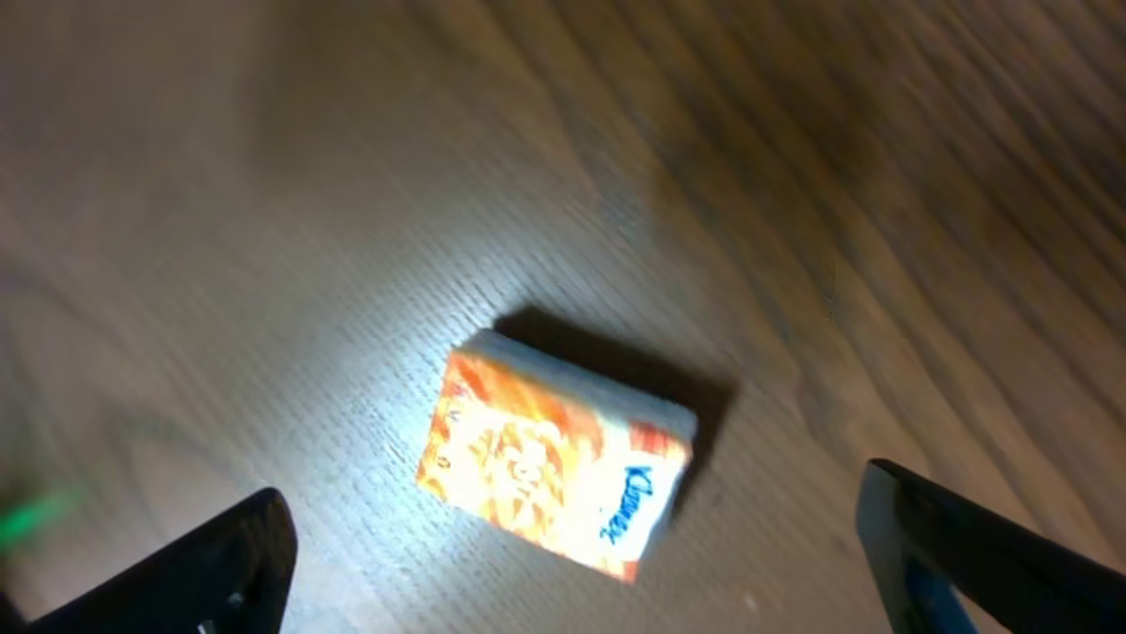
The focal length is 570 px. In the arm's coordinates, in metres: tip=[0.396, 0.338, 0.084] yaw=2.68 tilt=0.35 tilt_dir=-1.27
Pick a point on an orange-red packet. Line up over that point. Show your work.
Orange-red packet: pixel (556, 455)
Spot straight below the gripper: (623, 389)
Error right in the picture ≈ -0.017 m
Error up in the picture ≈ -0.017 m
Picture right, in the arm's axes = (cos(yaw), sin(yaw)) = (cos(2.68), sin(2.68)) = (-0.895, 0.445)
Picture up, in the arm's axes = (-sin(yaw), cos(yaw)) = (-0.445, -0.895)
Move = error right · picture right + error up · picture up = -0.017 · (-0.895, 0.445) + (-0.017) · (-0.445, -0.895) = (0.023, 0.008) m
New position = tip + move = (0.396, 0.338) + (0.023, 0.008) = (0.419, 0.346) m
Length of the move = √(0.023² + 0.008²) = 0.024 m
Lined up before the move (within 0.02 m)? 0.024 ≥ 0.02, so no
